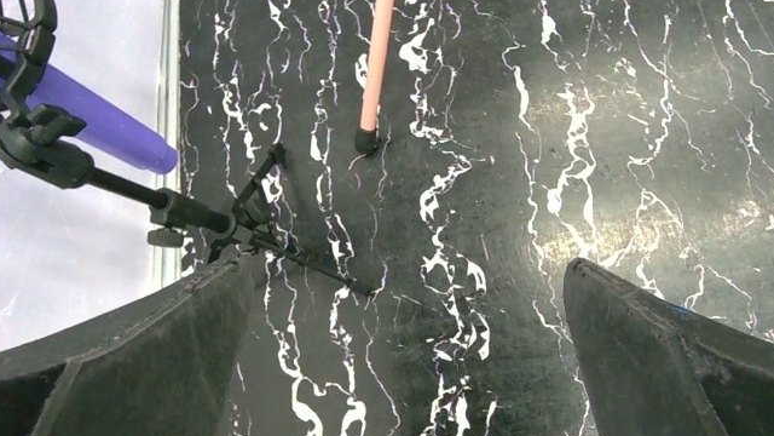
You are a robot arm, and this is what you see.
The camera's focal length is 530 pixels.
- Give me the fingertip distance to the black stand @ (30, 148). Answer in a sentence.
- The Euclidean distance from the gripper fingertips to the black stand @ (30, 148) is 7.8 inches.
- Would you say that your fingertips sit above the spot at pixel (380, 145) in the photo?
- No.
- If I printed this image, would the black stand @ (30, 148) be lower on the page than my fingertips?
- No.
